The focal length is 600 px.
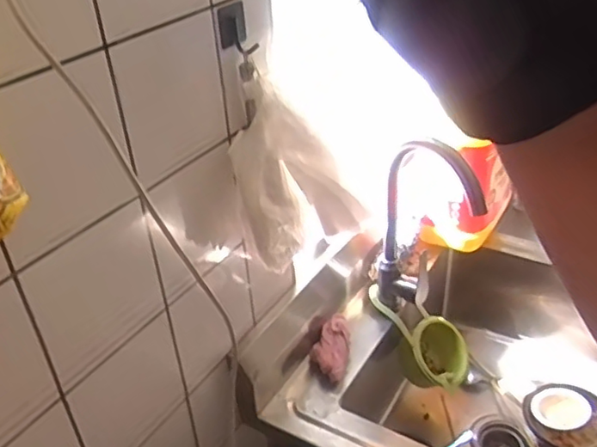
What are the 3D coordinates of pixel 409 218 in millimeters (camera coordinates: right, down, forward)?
(204, -9, 1113)

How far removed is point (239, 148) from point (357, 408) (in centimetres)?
85.1

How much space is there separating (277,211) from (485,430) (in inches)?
23.79

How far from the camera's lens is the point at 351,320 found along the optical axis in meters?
1.057

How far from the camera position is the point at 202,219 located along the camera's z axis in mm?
777

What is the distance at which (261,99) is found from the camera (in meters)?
0.672

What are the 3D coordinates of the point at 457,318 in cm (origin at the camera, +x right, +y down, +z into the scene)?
(33.0, 19.8, 125.2)

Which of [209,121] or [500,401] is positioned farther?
[500,401]

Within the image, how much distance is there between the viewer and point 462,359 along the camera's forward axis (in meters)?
1.029

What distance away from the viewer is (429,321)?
3.321ft

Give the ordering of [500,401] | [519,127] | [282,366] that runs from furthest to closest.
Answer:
[500,401]
[282,366]
[519,127]

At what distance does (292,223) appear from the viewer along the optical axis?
29.10 inches

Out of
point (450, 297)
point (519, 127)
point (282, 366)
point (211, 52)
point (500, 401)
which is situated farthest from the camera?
point (450, 297)

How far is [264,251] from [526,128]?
497mm

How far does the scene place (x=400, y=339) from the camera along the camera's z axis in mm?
988

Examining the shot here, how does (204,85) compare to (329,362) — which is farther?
(329,362)

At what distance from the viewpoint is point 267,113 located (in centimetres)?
67.4

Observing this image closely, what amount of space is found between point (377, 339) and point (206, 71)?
1.733 feet

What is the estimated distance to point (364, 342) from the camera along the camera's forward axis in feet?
3.262

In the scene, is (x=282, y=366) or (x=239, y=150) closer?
(x=239, y=150)

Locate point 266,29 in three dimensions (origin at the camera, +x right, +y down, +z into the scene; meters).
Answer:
(-0.037, -0.224, 0.697)

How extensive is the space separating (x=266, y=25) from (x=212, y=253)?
0.292 m

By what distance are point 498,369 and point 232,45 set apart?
2.592 ft
